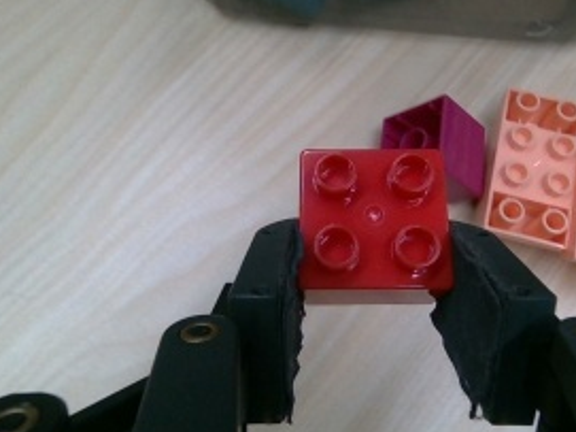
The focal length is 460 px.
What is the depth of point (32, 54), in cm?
21.6
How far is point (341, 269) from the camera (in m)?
0.094
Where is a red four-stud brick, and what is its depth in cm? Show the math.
Position in the image: (373, 222)
Endpoints: (300, 221), (447, 221)
Size in the image = 447 − 300 = 147 px
Physical size ≈ 3.1 cm
Distance = focal length × physical size ÷ size in the image = 460 × 3.1 ÷ 147 = 9.7 cm
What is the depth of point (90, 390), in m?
0.172
